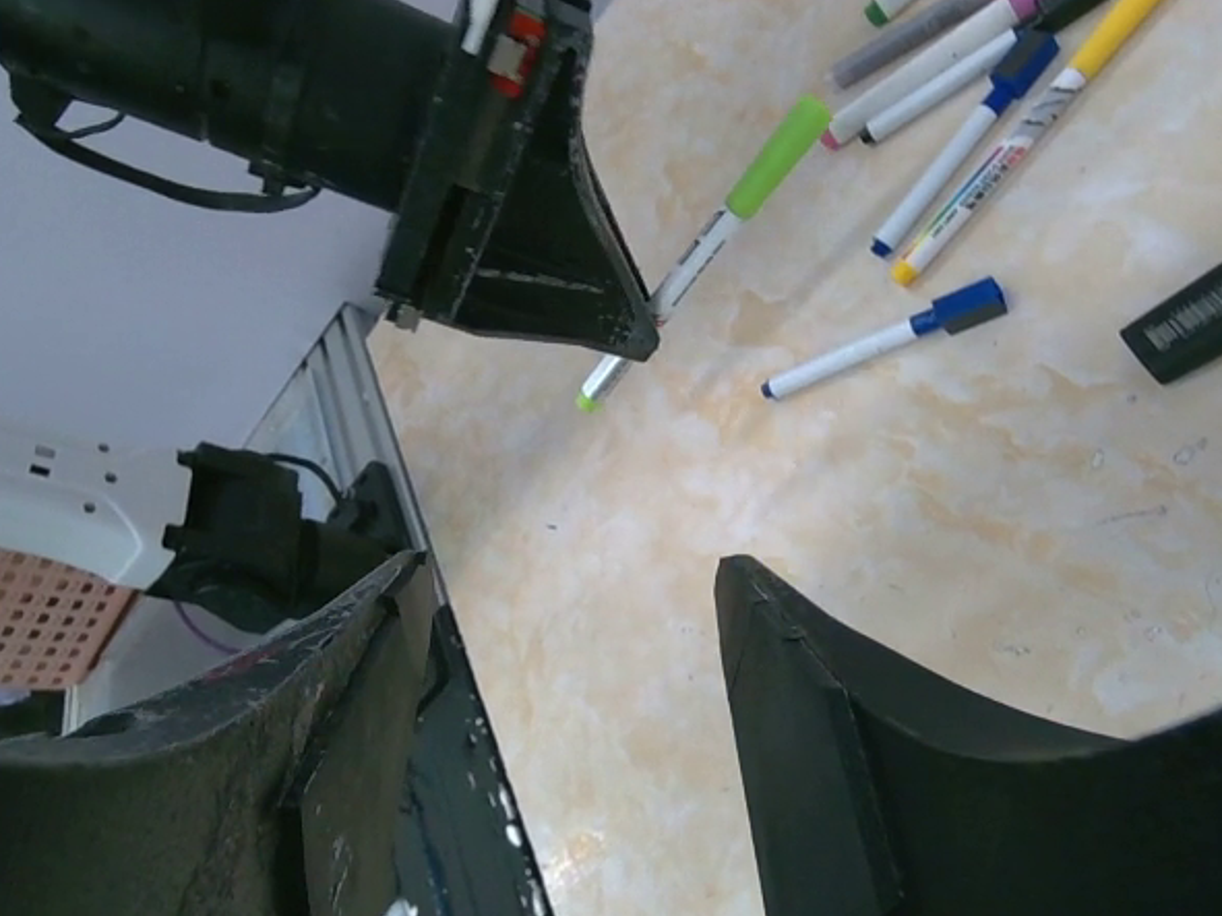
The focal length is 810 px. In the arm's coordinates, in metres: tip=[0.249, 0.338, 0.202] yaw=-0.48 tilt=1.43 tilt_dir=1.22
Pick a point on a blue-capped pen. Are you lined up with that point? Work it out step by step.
Blue-capped pen: at (888, 340)
Going straight down, the gripper lands at: (951, 722)
Offset right in the picture ≈ 0.011 m, after correcting for the viewing angle (in raw pixels, the point is left of the landing spot)
Offset up in the picture ≈ 0.148 m
Picture right, in the arm's axes = (cos(yaw), sin(yaw)) = (cos(-0.48), sin(-0.48)) = (0.887, -0.462)
Picture up, in the arm's axes = (-sin(yaw), cos(yaw)) = (0.462, 0.887)
Move = offset right × picture right + offset up × picture up = 0.011 × (0.887, -0.462) + 0.148 × (0.462, 0.887) = (0.078, 0.126) m
New position = tip + move = (0.249, 0.338) + (0.078, 0.126) = (0.327, 0.464) m
Length of the move = √(0.078² + 0.126²) = 0.148 m
Lined up (within 0.02 m)? 0.148 ≥ 0.02, so no
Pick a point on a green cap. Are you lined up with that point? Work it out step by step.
Green cap: at (778, 154)
Going straight down, the gripper lands at: (951, 722)
Offset right in the picture ≈ 0.024 m, after correcting for the viewing angle (in raw pixels, the point is left of the landing spot)
Offset up in the picture ≈ 0.148 m
Picture right, in the arm's axes = (cos(yaw), sin(yaw)) = (cos(-0.48), sin(-0.48)) = (0.887, -0.462)
Picture up, in the arm's axes = (-sin(yaw), cos(yaw)) = (0.462, 0.887)
Move = offset right × picture right + offset up × picture up = 0.024 × (0.887, -0.462) + 0.148 × (0.462, 0.887) = (0.090, 0.120) m
New position = tip + move = (0.249, 0.338) + (0.090, 0.120) = (0.339, 0.458) m
Length of the move = √(0.090² + 0.120²) = 0.150 m
Lined up (within 0.02 m)? 0.150 ≥ 0.02, so no
